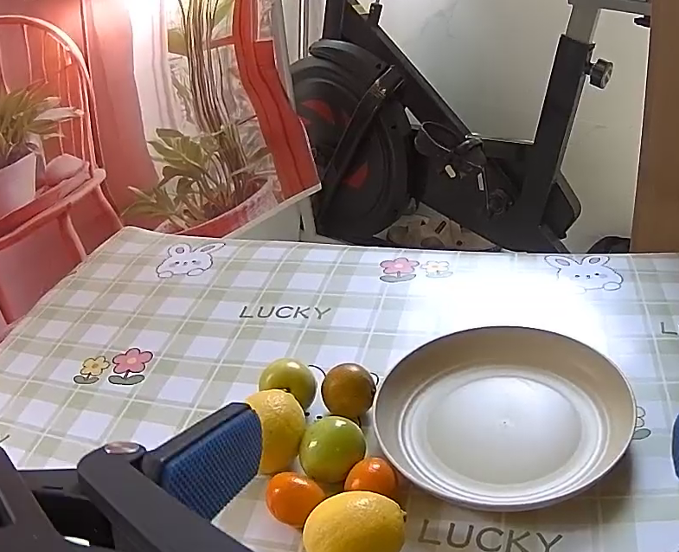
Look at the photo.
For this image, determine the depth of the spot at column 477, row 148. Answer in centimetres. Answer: That's 111.0 cm.
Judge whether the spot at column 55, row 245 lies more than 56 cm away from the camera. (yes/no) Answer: Yes
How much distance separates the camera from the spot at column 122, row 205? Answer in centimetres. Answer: Roughly 121.5 cm.
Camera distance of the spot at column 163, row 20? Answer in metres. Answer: Approximately 1.161 m.
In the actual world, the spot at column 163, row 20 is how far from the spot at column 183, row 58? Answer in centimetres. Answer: Roughly 10.4 cm.
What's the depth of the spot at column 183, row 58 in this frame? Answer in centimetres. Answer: Approximately 124.7 cm.
